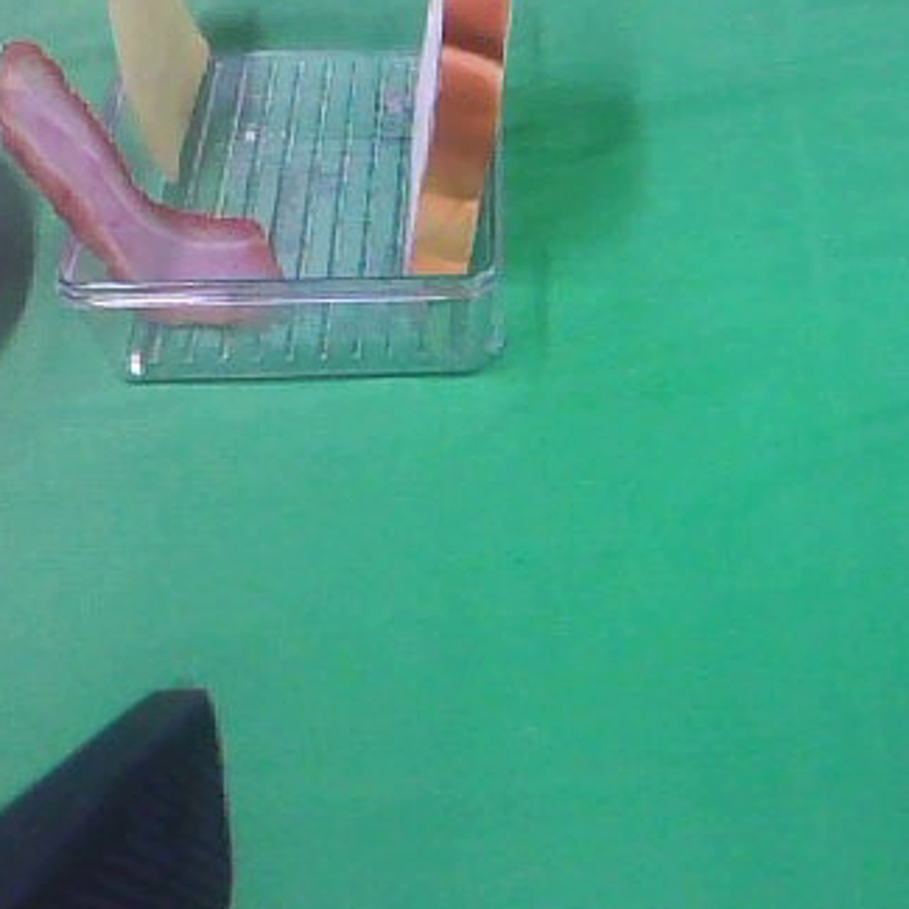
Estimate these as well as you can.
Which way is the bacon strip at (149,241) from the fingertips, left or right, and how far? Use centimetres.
15 cm left
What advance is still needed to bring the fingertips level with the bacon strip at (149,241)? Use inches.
14 in
